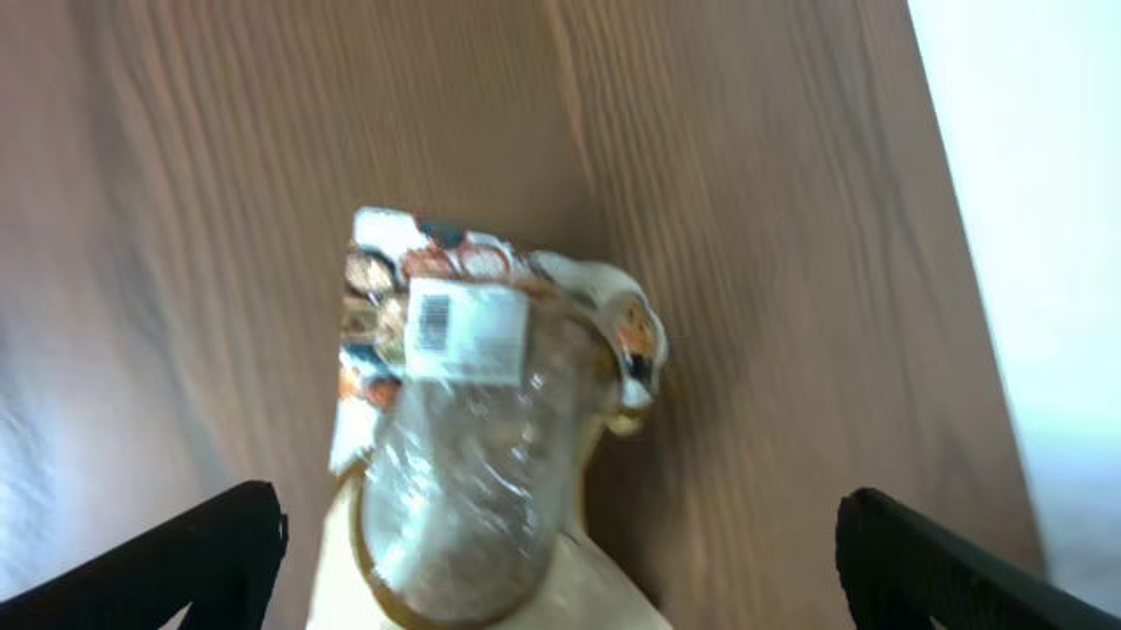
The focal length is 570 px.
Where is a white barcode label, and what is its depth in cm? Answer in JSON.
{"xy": [465, 331], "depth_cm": 23.4}
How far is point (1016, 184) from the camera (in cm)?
43.3
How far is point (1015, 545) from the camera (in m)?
0.465
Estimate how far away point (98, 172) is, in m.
0.200
